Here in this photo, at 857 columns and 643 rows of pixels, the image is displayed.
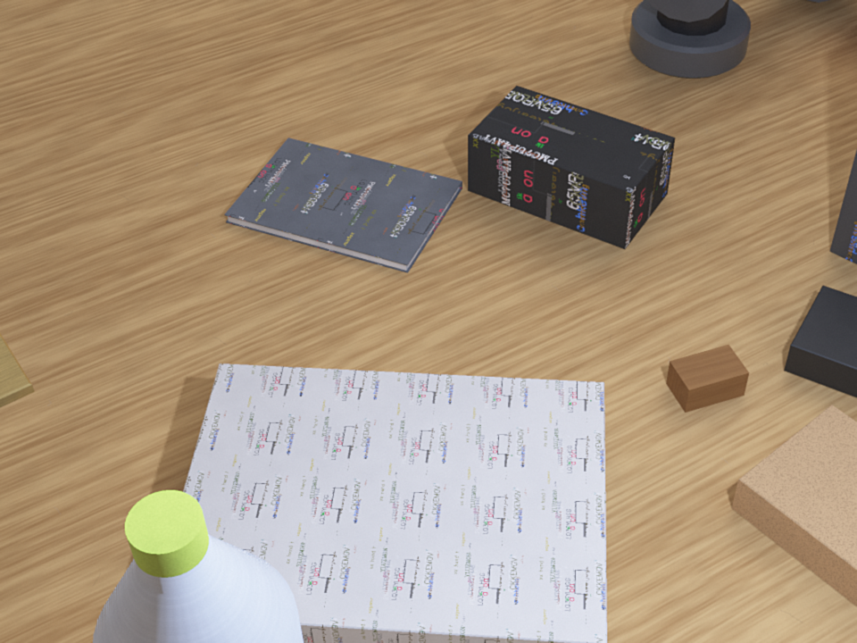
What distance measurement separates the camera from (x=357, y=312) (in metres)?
1.009

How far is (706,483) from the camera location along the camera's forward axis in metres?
0.879

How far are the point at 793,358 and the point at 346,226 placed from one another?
380mm

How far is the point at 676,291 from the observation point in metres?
1.016

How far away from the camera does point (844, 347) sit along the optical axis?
92.7cm

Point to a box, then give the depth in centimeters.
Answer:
(569, 165), 103.5 centimeters

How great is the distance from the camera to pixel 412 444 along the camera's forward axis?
33.13 inches

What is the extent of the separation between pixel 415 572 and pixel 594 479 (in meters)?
0.135

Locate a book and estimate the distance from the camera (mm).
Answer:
(345,204), 1090 mm

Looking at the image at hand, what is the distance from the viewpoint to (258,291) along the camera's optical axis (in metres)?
1.029

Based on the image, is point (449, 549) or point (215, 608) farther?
point (449, 549)

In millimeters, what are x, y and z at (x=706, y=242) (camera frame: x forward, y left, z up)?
(1057, -233, 66)

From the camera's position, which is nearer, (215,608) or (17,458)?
(215,608)

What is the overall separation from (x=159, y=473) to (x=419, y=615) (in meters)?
0.248

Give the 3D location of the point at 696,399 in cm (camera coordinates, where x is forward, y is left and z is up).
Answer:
(91.9, -19.5, -5.7)

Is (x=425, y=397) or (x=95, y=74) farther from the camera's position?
(x=95, y=74)

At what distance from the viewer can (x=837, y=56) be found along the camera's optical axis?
1245 mm

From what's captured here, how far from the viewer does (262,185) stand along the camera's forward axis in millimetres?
1112

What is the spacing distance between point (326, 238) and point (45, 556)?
35.3 cm
